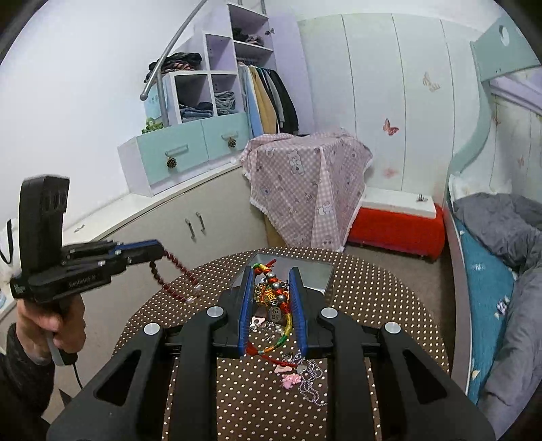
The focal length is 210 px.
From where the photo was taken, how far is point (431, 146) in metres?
1.098

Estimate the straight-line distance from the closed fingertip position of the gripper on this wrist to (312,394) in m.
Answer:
0.198

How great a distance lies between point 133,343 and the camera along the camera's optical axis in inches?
2.01

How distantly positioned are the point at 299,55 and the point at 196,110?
0.967 metres

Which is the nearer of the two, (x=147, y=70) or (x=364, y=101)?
(x=147, y=70)

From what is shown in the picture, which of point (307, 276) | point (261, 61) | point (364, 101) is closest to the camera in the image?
point (307, 276)

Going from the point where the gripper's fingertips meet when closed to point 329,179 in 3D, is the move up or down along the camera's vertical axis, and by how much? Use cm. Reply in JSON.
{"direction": "up", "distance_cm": 23.1}

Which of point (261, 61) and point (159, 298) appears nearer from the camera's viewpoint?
point (159, 298)

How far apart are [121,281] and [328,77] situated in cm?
179.8

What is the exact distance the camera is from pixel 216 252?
3.592 feet

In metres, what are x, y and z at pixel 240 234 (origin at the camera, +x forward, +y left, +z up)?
(1.229, 0.173, -0.081)

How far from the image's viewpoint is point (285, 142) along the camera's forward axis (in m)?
1.164

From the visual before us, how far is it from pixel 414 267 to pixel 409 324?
123.5cm

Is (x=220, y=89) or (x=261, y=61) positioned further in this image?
(x=261, y=61)

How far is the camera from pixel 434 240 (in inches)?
42.44

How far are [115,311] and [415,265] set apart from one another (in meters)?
1.758

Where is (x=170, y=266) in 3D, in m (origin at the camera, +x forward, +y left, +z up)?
(0.862, 0.451, -0.204)

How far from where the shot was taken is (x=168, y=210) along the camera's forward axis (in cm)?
82.4

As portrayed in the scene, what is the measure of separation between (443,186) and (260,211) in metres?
1.395

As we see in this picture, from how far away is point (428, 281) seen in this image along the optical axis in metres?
1.038

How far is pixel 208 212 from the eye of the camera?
1007mm

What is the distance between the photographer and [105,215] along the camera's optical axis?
2.541 feet

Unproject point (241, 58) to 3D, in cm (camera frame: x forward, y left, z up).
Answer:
(125.0, 22.1, 125.0)

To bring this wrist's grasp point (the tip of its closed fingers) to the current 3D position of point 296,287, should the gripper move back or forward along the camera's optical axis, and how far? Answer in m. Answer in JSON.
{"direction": "back", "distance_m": 0.034}

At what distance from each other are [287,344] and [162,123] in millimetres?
1069

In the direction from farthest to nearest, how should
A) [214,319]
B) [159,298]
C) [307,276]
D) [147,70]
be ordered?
[147,70] → [159,298] → [307,276] → [214,319]

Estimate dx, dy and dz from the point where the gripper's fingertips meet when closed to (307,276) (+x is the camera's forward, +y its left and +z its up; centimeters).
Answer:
(17.4, -5.5, -4.7)
